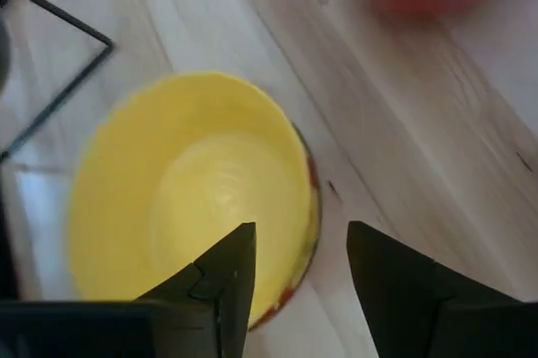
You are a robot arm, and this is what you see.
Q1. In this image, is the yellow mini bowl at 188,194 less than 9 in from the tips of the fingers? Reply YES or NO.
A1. YES

